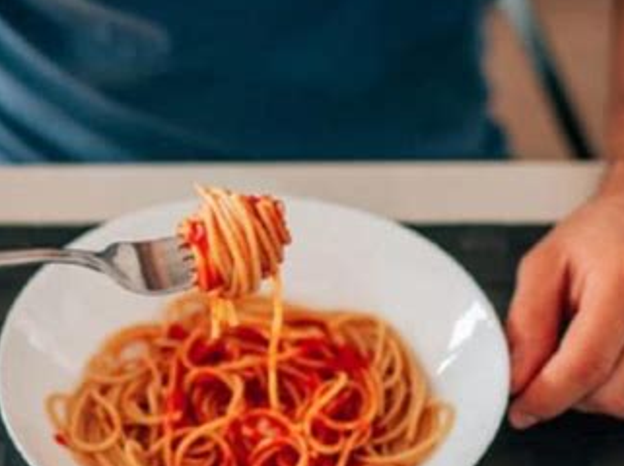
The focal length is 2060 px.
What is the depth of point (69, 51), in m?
1.175
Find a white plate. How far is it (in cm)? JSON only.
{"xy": [313, 280], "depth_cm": 103.1}
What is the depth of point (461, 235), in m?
1.055
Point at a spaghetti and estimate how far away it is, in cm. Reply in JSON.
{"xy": [249, 408], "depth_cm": 99.0}
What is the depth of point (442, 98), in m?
1.218
